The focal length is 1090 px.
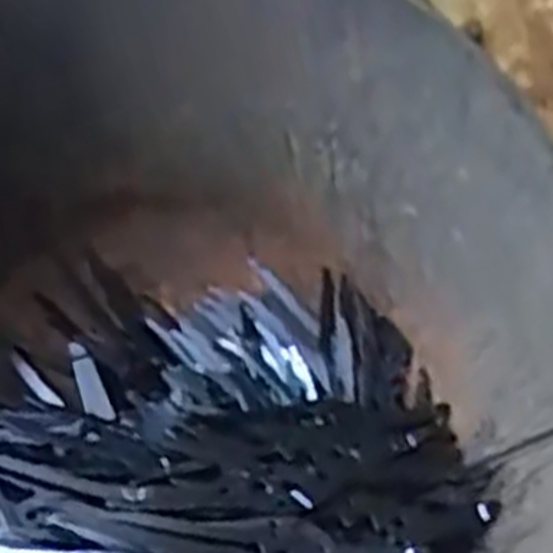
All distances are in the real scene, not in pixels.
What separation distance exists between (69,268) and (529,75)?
31.0cm

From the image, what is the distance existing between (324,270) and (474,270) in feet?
0.42

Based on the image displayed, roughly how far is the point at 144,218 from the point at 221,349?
0.369 ft

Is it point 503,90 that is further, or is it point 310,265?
point 310,265

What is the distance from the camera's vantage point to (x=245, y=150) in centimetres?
68.4

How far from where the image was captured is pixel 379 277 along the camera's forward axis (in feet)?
2.19

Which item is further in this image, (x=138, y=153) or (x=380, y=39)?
(x=138, y=153)

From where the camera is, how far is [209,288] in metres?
0.70

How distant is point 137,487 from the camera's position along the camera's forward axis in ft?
1.77

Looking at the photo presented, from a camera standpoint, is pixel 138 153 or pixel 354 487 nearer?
pixel 354 487

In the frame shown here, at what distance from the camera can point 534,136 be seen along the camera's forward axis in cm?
52.5

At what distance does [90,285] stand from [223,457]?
18.2 centimetres

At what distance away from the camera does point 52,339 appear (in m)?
0.70

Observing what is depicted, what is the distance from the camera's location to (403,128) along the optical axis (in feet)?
1.94

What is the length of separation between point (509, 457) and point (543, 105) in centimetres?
22.9

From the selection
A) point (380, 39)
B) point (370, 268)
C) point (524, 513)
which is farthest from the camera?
point (370, 268)

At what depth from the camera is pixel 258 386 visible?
62.5cm

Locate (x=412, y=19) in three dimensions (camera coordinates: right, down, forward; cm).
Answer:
(6.7, -12.6, 54.0)

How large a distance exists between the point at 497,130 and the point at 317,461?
19.1 cm

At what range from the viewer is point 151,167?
70.6 cm

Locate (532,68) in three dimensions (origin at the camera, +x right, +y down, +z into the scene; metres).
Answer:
(0.152, -0.123, 0.653)

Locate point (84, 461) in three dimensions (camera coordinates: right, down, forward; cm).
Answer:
(-10.3, 10.0, 57.9)

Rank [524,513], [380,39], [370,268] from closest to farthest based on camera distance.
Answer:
[524,513] < [380,39] < [370,268]
